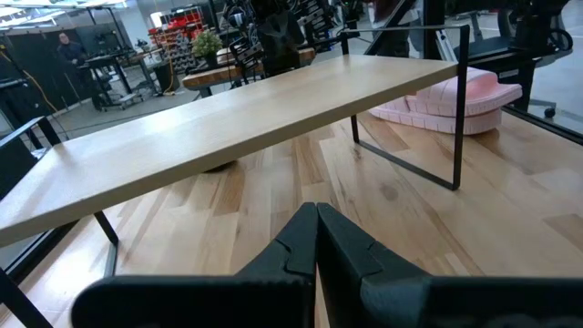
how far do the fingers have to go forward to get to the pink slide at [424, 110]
39.1 centimeters.

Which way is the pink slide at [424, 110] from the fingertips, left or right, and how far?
Right by 20.4 centimeters.

